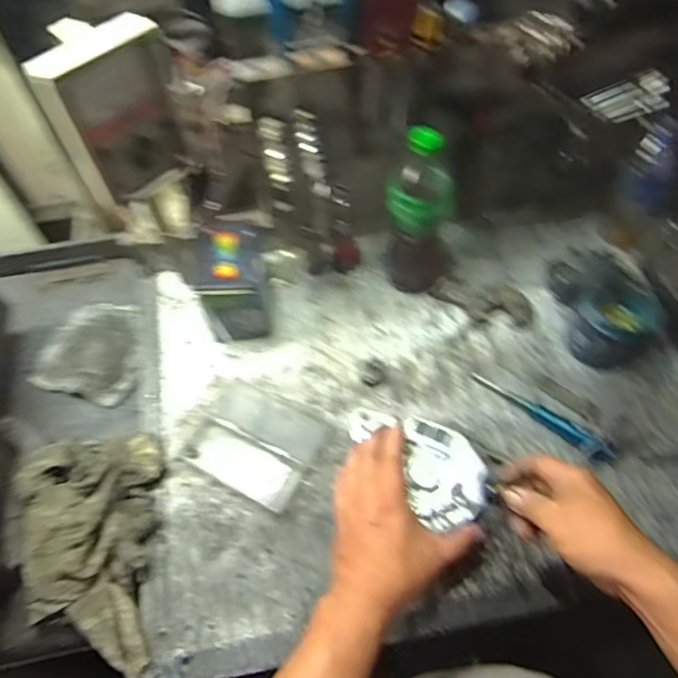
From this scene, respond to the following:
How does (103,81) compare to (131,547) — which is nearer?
(103,81)

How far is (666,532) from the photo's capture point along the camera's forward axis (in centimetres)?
67.5

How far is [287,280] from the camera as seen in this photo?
901 millimetres

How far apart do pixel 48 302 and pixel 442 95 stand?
708 millimetres

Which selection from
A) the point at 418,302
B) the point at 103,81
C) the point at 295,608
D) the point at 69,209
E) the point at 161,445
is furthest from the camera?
the point at 69,209

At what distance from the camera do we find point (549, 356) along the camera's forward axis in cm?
80.3

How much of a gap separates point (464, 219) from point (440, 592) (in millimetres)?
596

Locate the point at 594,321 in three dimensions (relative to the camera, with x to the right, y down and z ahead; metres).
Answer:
(0.334, -0.023, 0.729)

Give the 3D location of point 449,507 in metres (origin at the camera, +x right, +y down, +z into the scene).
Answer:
(0.107, 0.164, 0.545)

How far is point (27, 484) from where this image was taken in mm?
680

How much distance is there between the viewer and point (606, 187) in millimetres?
847

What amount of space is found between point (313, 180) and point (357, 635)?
0.47m

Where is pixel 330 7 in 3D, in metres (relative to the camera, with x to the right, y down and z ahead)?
(-0.009, -0.350, 0.582)

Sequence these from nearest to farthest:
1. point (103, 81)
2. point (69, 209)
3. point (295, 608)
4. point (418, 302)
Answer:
1. point (103, 81)
2. point (295, 608)
3. point (418, 302)
4. point (69, 209)

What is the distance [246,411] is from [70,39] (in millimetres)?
482

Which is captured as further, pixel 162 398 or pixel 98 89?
pixel 162 398

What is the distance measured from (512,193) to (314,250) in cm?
34.6

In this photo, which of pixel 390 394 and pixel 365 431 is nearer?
pixel 365 431

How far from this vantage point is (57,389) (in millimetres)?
840

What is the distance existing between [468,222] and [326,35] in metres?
0.44

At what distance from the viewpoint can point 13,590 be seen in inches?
27.38

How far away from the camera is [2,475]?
2.359ft

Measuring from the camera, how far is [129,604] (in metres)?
0.66
